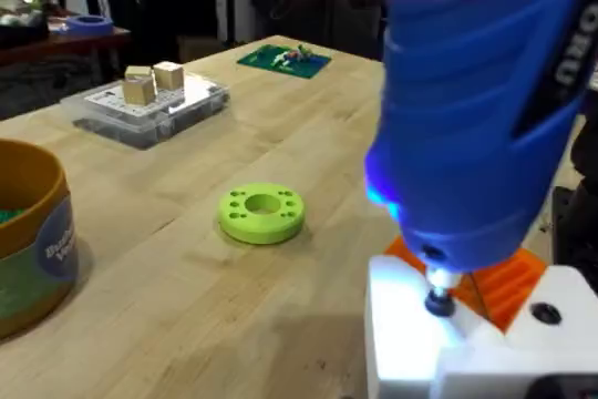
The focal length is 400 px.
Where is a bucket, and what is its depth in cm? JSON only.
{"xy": [38, 243], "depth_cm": 26.7}
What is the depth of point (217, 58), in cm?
83.7
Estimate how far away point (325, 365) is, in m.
0.30
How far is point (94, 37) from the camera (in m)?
1.25
